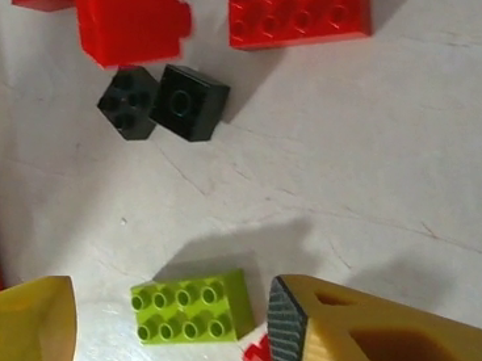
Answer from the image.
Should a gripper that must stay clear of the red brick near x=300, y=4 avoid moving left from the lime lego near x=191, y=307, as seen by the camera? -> No
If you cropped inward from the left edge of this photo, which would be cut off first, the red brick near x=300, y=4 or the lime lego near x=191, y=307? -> The lime lego
